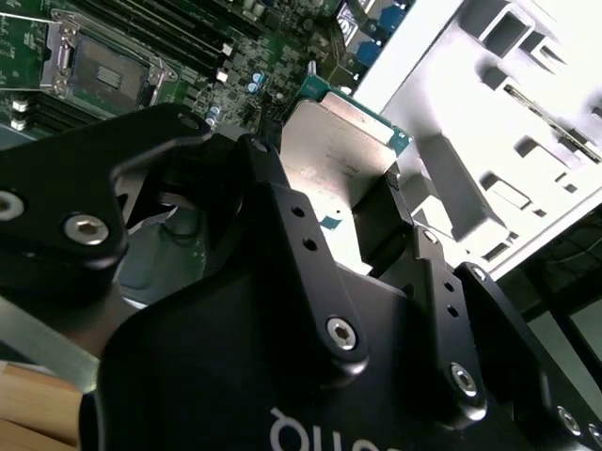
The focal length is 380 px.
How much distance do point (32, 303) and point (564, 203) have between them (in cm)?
50.5

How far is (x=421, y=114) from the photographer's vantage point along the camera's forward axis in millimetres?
353

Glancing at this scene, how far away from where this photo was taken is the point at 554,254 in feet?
5.109

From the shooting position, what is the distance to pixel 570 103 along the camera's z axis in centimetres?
34.4

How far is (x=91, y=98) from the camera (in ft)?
1.087

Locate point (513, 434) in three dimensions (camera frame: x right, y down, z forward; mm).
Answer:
(47, 46, 81)

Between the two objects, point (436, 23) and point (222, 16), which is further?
point (222, 16)

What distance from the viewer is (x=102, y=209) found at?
2.70 inches

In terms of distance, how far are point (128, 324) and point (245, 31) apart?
290 millimetres

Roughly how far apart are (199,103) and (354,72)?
17.3 centimetres

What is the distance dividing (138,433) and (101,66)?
1.125 ft

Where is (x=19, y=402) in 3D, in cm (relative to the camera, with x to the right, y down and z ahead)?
(-80.8, 51.6, 106.5)

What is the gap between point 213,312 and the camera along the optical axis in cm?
6.8

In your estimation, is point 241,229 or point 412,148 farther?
point 412,148

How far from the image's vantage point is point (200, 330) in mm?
64

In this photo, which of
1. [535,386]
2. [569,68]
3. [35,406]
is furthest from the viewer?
[35,406]

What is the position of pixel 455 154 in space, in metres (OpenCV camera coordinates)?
(0.141, -0.063, 0.334)

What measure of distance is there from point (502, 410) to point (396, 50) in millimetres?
144

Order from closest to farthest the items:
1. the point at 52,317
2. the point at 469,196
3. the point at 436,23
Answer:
the point at 52,317
the point at 436,23
the point at 469,196

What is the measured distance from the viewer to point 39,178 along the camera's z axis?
67mm

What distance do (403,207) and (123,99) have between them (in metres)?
0.293

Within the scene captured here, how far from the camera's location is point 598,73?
32.8cm

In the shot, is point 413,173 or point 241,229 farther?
point 413,173
